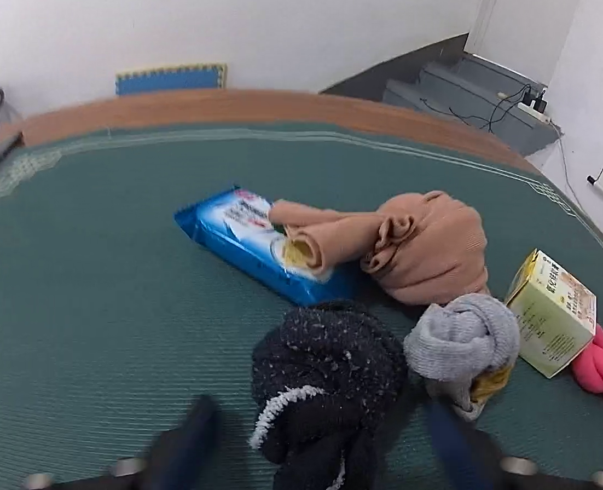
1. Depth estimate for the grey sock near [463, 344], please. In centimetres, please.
Close to 9.5 centimetres.
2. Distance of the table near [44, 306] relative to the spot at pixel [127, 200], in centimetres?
Around 10.2 centimetres.
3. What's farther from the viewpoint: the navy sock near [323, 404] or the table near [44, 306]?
The more distant is the table.
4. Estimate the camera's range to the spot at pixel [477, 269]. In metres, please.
0.139 metres from the camera.
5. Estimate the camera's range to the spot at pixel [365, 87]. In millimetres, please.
1844 millimetres, roughly.
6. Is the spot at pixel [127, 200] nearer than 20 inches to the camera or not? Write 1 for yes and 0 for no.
1
